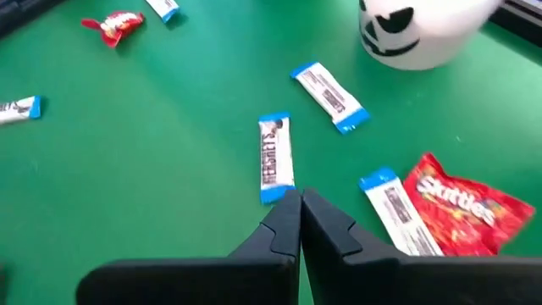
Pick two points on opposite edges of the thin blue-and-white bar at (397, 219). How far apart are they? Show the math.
Physical size: about 2.8 cm
Edges: (385, 226), (415, 209)
Apparent size = sqrt((415 - 385)^2 + (226 - 209)^2) = 34 px
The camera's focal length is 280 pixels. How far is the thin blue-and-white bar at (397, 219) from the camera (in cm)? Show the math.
Distance = focal length * physical size / apparent size = 280 * 2.8 / 34 = 23.1 cm
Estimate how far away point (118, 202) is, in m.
0.279
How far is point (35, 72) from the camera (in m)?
0.385
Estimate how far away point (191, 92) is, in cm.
32.3
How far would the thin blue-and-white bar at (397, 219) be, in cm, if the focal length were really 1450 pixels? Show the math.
Distance = focal length * physical size / apparent size = 1450 * 2.8 / 34 = 119.4 cm
